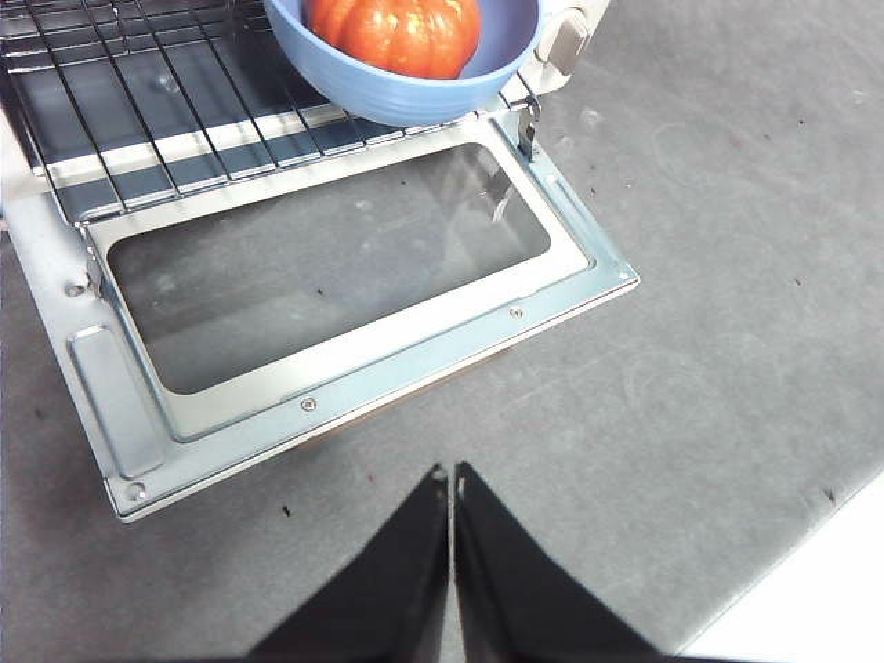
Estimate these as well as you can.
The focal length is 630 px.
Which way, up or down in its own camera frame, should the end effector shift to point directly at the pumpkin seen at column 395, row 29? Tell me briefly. Looks like up.
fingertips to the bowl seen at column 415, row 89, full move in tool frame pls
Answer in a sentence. Travel 0.017 m left, 0.074 m up and 0.190 m forward.
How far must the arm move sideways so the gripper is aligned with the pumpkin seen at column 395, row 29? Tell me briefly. 0.027 m left, approximately.
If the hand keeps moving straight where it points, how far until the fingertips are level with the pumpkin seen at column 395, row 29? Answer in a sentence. The pumpkin seen at column 395, row 29 is 0.217 m ahead.
